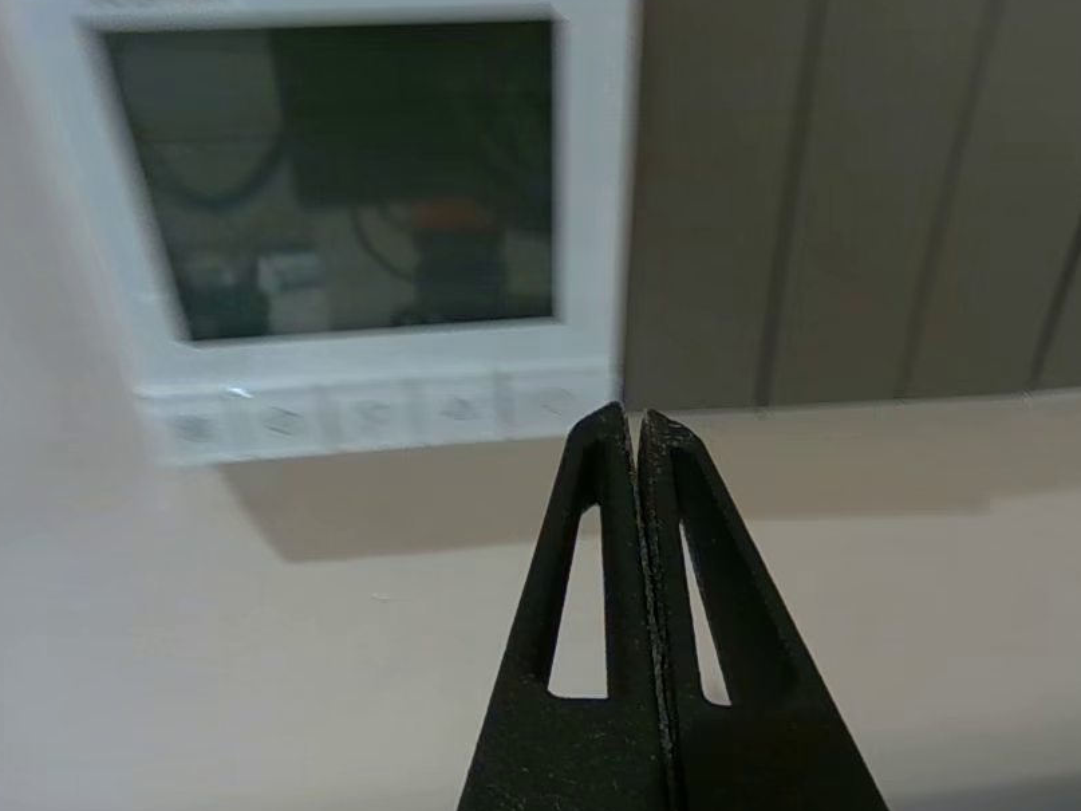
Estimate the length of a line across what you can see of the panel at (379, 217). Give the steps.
Actual size: about 8.6 cm
Endpoints: (78, 217), (623, 217)
Size in the image = 623 - 78 = 545 px
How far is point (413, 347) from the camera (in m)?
0.157
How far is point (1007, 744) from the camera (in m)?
0.301
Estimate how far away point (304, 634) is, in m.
0.224
